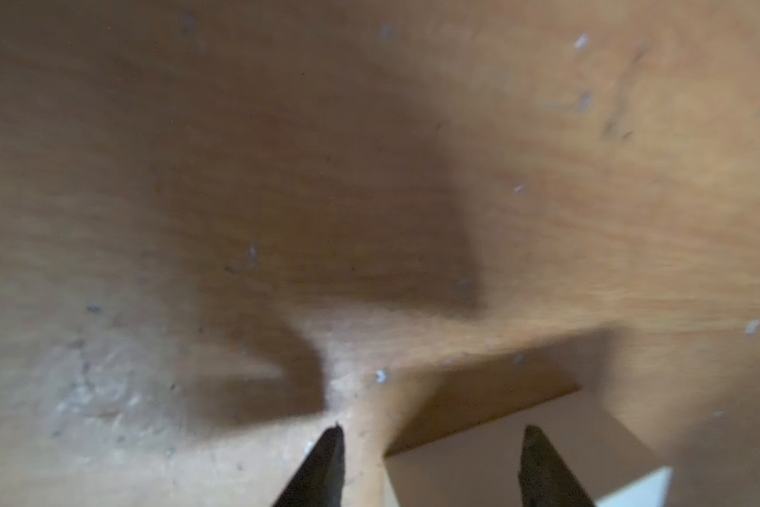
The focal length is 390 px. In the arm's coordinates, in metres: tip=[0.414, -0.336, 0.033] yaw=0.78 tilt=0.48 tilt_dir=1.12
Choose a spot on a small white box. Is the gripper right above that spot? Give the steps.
Small white box: pixel (451, 482)
Spot straight below the gripper: (390, 395)
Gap right in the image ≈ 0.011 m
Gap up in the image ≈ -0.019 m
Image right, in the arm's axes = (cos(yaw), sin(yaw)) = (cos(0.78), sin(0.78)) = (0.711, 0.703)
Image up, in the arm's axes = (-sin(yaw), cos(yaw)) = (-0.703, 0.711)
Move = gap right × image right + gap up × image up = 0.011 × (0.711, 0.703) + (-0.019) × (-0.703, 0.711) = (0.021, -0.006) m
Goal = tip + move = (0.414, -0.336) + (0.021, -0.006) = (0.435, -0.342) m
Distance to move = √(0.021² + (-0.006)²) = 0.022 m
Lined up (within 0.02 m)? 0.022 ≥ 0.02, so no
